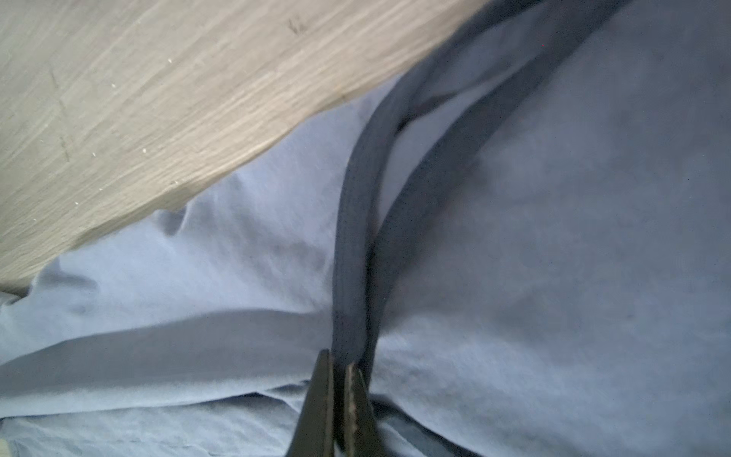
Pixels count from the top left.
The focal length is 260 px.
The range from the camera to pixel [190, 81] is 147 millimetres.
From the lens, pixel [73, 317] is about 205 millimetres away.
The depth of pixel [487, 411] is 108 millimetres.
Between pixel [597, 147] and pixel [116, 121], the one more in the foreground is pixel [597, 147].
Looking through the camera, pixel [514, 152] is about 97 millimetres away.
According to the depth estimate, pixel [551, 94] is 93 millimetres from the camera.
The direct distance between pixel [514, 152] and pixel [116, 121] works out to 238 millimetres.
